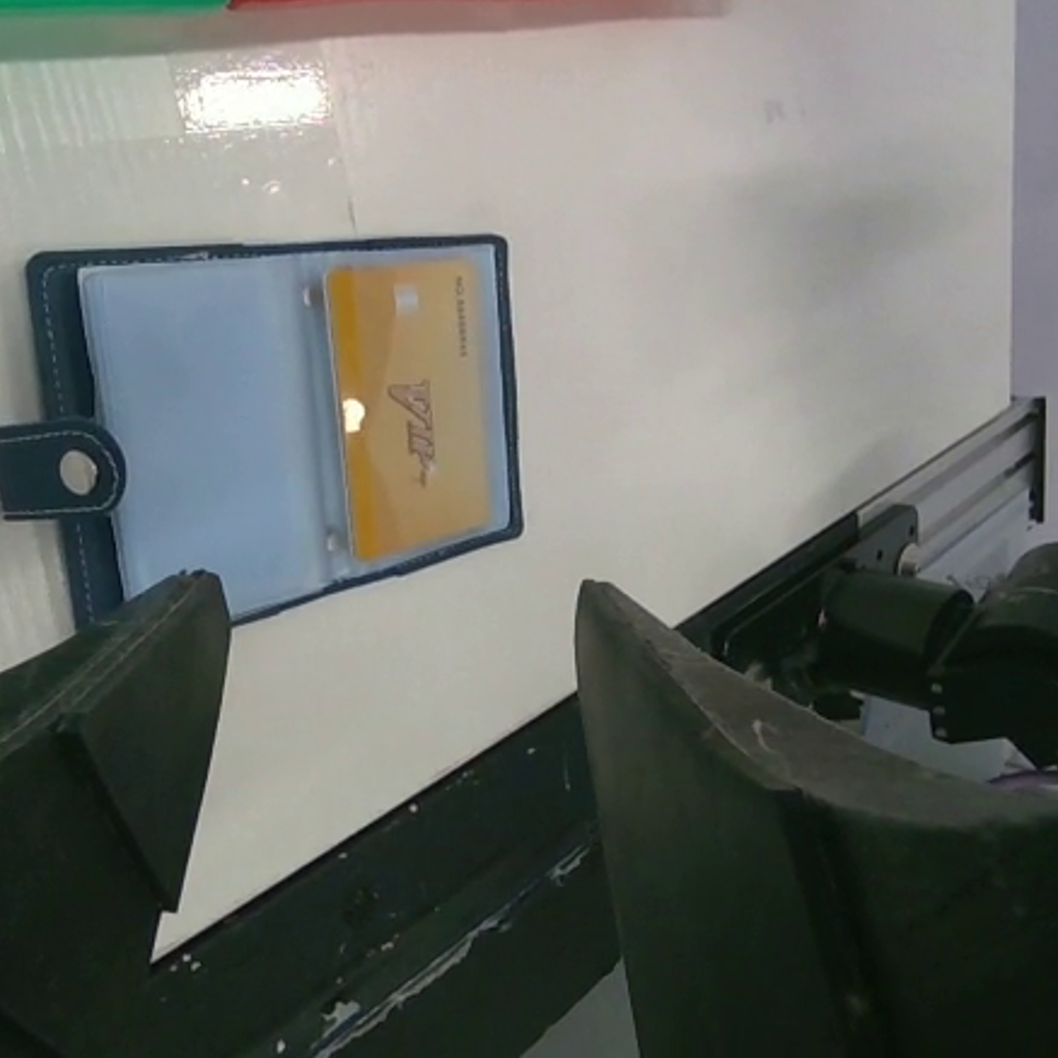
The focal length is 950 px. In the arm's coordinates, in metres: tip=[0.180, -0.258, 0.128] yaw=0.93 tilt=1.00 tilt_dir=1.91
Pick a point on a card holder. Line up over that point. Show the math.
Card holder: at (283, 419)
Going straight down, the gripper lands at: (118, 509)
Gap right in the picture ≈ 0.048 m
Gap up in the picture ≈ 0.021 m
Picture right, in the arm's axes = (cos(yaw), sin(yaw)) = (cos(0.93), sin(0.93)) = (0.598, 0.802)
Picture up, in the arm's axes = (-sin(yaw), cos(yaw)) = (-0.802, 0.598)
Move = gap right × picture right + gap up × picture up = 0.048 × (0.598, 0.802) + 0.021 × (-0.802, 0.598) = (0.012, 0.051) m
Goal = tip + move = (0.180, -0.258) + (0.012, 0.051) = (0.192, -0.207) m
Length of the move = √(0.012² + 0.051²) = 0.052 m
Lined up before moving (within 0.02 m)? 0.052 ≥ 0.02, so no
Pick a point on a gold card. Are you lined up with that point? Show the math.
Gold card: at (407, 332)
Going straight down, the gripper lands at: (118, 509)
Gap right in the picture ≈ 0.090 m
Gap up in the picture ≈ 0.046 m
Picture right, in the arm's axes = (cos(yaw), sin(yaw)) = (cos(0.93), sin(0.93)) = (0.598, 0.802)
Picture up, in the arm's axes = (-sin(yaw), cos(yaw)) = (-0.802, 0.598)
Move = gap right × picture right + gap up × picture up = 0.090 × (0.598, 0.802) + 0.046 × (-0.802, 0.598) = (0.017, 0.100) m
Goal = tip + move = (0.180, -0.258) + (0.017, 0.100) = (0.197, -0.158) m
Length of the move = √(0.017² + 0.100²) = 0.101 m
Lined up (within 0.02 m)? 0.101 ≥ 0.02, so no
